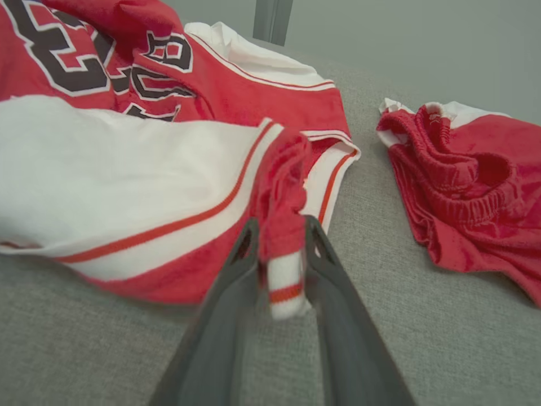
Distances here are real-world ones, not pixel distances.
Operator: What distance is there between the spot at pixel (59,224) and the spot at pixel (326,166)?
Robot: Straight line: 152 millimeters.
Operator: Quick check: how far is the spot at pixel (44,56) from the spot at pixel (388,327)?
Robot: Roughly 252 millimeters in a straight line.
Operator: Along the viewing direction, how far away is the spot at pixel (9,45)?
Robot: About 148 millimeters.
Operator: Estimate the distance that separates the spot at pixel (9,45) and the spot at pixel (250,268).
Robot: Straight line: 190 millimeters.
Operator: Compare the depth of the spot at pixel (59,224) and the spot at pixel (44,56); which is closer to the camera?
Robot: Closer: the spot at pixel (59,224)
